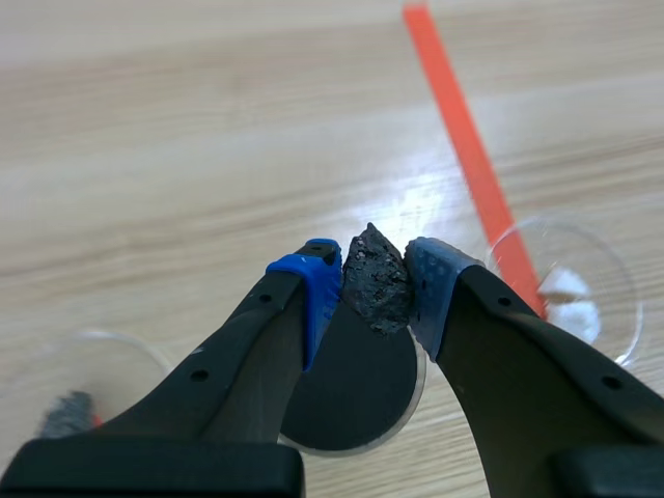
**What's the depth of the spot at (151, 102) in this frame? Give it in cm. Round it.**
The camera is 25cm from the spot at (151, 102).

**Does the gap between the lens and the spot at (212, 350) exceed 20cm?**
No.

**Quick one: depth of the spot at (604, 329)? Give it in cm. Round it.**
Its depth is about 22cm.

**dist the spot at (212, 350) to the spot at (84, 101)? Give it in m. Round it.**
I'd say 0.24m.

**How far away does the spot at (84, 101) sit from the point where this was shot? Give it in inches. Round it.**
Looks like 10in.

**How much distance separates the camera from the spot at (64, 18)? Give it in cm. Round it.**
The spot at (64, 18) sits about 27cm away.

